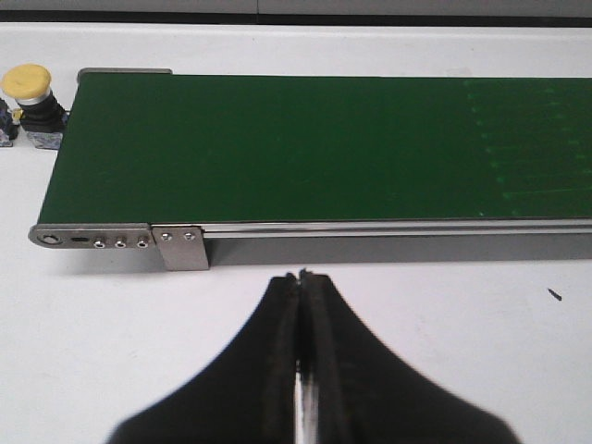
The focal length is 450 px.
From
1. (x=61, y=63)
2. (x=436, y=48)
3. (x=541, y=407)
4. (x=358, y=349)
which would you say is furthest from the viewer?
(x=436, y=48)

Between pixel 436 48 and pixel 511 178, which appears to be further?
pixel 436 48

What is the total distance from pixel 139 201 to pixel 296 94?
0.16 meters

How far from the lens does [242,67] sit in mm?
508

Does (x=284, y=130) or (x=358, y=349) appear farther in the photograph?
(x=284, y=130)

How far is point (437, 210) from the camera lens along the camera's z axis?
0.34 meters

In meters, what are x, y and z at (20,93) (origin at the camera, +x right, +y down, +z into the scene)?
(-0.221, -0.086, 0.366)

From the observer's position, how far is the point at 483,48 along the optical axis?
0.55 metres

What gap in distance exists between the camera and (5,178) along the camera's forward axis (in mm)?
410

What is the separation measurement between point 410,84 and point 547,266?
199 mm

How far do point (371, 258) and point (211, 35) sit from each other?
32.7cm

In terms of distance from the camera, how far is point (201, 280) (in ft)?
1.21

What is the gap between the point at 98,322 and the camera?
34.6 centimetres

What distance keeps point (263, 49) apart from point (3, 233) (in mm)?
324

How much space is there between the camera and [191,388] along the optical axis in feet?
0.22

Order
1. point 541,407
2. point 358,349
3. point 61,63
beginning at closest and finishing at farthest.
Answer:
point 358,349, point 541,407, point 61,63

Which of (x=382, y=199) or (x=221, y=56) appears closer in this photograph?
(x=382, y=199)

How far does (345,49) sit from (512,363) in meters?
0.37

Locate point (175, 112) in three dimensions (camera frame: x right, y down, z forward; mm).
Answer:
(-100, -73, 374)

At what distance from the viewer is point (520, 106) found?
1.306ft

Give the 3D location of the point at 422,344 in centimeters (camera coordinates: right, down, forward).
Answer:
(9.7, 11.1, 35.3)

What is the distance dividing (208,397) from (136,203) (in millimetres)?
280

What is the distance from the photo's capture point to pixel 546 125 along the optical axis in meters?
0.39
